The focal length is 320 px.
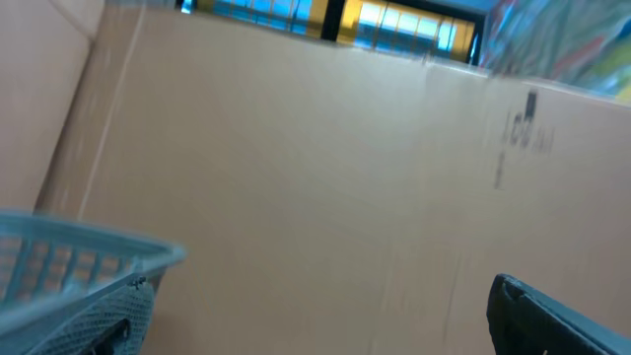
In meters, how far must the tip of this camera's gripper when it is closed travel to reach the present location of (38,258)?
0.550

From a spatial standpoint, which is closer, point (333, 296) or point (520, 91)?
point (333, 296)

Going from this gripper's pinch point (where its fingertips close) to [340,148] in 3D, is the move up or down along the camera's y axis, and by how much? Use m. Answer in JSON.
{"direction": "up", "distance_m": 0.098}

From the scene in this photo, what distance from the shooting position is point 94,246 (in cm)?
46.3

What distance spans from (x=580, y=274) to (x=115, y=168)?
101.2cm

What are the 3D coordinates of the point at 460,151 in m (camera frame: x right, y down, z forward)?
(0.312, -0.058, 0.691)

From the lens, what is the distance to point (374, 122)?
0.701 metres

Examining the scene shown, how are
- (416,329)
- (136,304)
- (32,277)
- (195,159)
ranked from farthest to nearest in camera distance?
(195,159) → (416,329) → (32,277) → (136,304)

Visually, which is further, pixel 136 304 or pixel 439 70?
pixel 439 70

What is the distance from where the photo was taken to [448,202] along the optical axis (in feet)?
2.222

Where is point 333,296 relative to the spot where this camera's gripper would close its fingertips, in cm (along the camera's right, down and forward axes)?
(3.6, 20.7, 55.8)

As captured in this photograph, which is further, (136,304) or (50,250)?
(50,250)

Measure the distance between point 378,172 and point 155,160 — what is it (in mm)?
485

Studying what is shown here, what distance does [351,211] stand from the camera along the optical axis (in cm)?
67.6

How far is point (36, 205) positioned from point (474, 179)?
0.950 meters

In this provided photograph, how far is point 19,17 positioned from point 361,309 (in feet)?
2.767

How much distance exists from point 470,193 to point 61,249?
2.417 ft

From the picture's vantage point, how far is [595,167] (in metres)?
0.685

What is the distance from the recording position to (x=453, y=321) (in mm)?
647

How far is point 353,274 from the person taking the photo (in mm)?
659

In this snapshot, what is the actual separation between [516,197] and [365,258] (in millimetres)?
348

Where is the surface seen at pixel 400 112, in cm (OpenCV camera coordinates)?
(18.5, -14.4, 70.3)

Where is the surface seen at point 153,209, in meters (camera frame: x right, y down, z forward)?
(-0.349, 0.067, 0.683)

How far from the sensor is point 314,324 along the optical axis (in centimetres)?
64.7

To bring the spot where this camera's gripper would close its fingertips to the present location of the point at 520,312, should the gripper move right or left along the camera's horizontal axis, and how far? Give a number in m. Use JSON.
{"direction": "right", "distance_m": 0.050}

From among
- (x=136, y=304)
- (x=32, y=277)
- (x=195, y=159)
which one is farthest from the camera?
(x=195, y=159)

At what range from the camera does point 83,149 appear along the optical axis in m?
0.705
